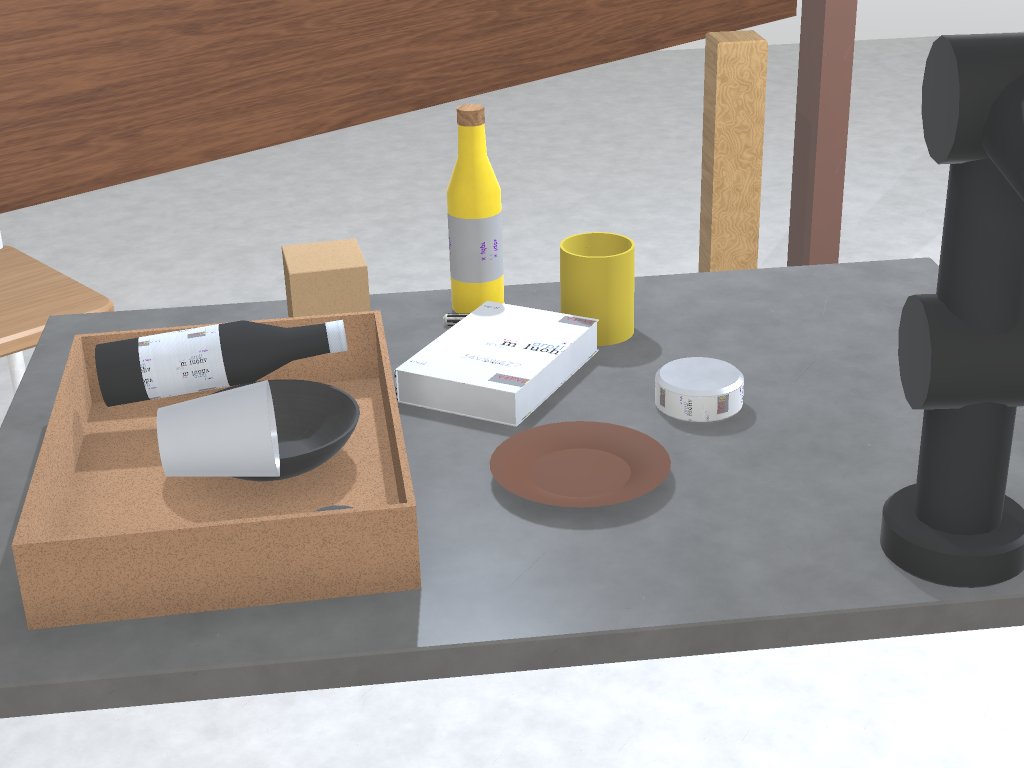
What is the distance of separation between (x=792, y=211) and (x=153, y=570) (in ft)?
8.24

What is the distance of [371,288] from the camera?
3.62 meters

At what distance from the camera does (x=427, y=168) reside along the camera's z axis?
4.52 metres

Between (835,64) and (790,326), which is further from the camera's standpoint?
(835,64)

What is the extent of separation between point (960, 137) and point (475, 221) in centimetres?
70.2

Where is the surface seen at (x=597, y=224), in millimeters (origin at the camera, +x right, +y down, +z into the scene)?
(233, -434, 4009)

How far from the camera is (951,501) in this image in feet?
3.72

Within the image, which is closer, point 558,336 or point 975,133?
point 975,133

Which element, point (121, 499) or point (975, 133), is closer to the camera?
point (975, 133)

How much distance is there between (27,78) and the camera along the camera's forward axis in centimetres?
416.1

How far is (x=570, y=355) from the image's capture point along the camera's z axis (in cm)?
150.1

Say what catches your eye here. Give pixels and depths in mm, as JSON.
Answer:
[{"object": "can", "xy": [699, 390], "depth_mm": 1389}, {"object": "bottle", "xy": [474, 218], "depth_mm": 1609}]

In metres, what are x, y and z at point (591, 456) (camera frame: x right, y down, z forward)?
(0.072, 0.066, 1.341)

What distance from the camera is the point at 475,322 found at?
1550 mm

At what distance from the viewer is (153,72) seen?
4.42 meters

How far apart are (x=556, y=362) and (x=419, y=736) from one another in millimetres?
807

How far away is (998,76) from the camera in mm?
986

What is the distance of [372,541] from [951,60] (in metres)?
0.55
